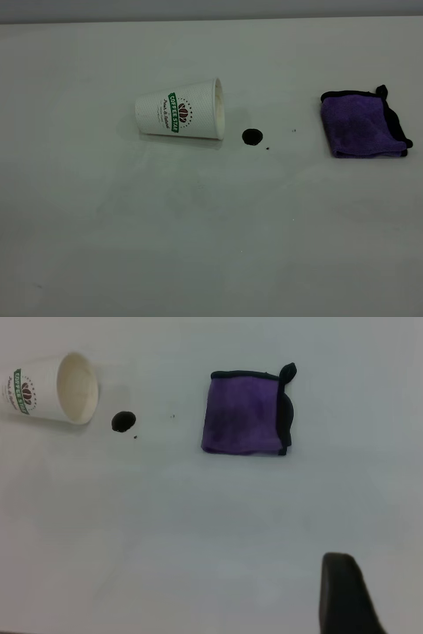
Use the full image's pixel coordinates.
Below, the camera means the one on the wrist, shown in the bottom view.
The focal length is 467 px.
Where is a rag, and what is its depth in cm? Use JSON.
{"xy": [245, 414], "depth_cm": 58.6}
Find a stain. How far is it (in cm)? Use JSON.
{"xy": [123, 421], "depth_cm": 61.0}
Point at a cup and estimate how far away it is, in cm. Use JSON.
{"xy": [52, 388], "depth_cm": 56.0}
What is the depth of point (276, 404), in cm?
59.2
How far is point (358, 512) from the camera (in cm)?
51.7
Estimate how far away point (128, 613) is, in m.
0.48
